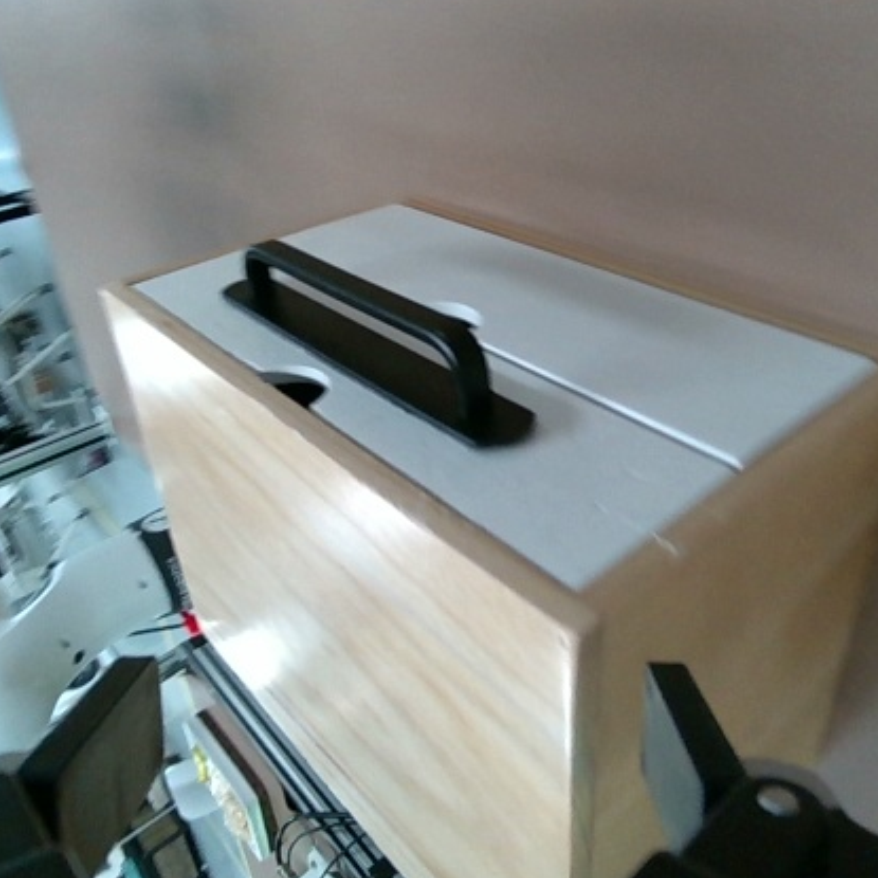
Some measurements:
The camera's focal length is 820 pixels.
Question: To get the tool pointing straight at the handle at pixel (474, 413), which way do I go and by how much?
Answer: Right by 16 mm, up by 33 mm.

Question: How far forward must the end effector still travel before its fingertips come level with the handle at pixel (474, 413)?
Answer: 131 mm.

